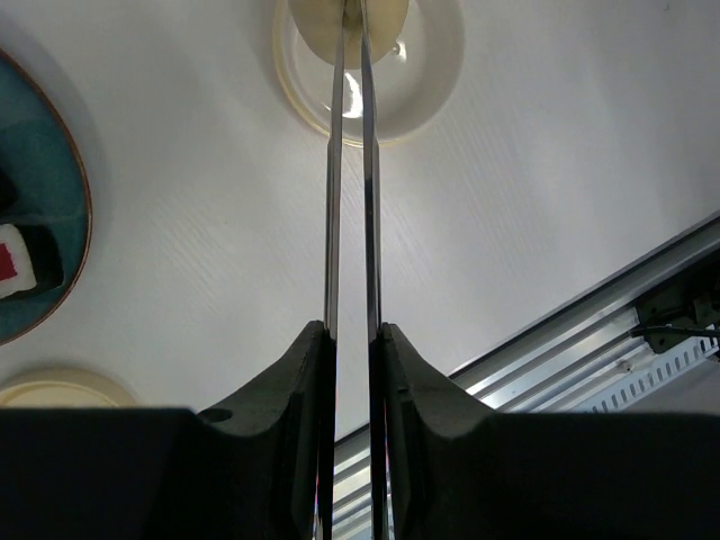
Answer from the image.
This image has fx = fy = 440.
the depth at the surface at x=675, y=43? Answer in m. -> 0.340 meters
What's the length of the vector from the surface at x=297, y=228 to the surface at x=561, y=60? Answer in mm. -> 236 millimeters
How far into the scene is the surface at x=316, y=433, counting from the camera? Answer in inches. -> 3.9 inches
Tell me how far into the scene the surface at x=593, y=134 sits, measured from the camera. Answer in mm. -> 351 millimeters
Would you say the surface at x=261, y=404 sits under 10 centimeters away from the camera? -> yes
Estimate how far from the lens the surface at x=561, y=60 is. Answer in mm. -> 327 millimeters
